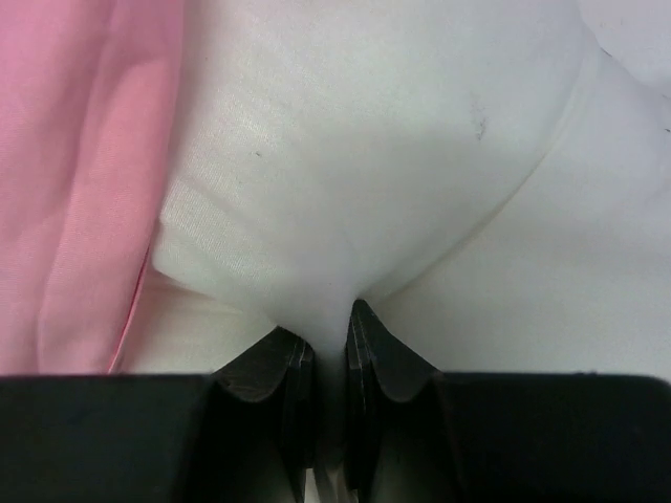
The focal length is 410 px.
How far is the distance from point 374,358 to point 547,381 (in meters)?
0.06

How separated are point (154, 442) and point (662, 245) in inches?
8.39

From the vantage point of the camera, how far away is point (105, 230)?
0.536 ft

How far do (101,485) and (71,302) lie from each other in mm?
165

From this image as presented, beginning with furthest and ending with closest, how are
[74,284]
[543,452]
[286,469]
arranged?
[74,284], [286,469], [543,452]

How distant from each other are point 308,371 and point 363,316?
35mm

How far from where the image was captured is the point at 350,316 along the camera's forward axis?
0.12 m

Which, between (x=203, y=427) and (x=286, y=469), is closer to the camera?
(x=203, y=427)

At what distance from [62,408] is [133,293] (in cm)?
15.0

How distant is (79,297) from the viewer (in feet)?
0.54

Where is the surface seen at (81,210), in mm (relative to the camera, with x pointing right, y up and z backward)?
(-101, 16, -164)

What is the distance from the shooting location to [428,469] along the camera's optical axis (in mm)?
30

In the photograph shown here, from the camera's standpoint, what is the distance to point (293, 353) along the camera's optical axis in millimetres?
89

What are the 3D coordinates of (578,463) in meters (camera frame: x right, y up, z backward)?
(0.017, -0.014, -0.027)

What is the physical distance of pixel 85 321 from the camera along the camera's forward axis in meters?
0.17

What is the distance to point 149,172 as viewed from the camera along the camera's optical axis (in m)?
0.16

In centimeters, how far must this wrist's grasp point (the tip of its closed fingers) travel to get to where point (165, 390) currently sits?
11.9

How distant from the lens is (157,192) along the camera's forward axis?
16.3 centimetres

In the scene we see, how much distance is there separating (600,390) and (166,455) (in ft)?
0.10

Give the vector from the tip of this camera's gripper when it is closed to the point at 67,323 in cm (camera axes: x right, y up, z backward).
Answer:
(-10.5, -1.1, -1.7)

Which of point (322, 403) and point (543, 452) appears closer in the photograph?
point (543, 452)

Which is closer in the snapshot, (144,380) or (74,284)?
(144,380)

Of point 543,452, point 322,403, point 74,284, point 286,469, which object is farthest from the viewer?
point 74,284

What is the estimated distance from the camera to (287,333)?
0.10 m

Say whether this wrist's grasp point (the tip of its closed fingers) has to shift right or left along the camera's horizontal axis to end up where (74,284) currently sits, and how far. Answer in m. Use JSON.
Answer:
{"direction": "left", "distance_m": 0.101}

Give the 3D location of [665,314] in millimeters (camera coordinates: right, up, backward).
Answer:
(147, -29, -179)
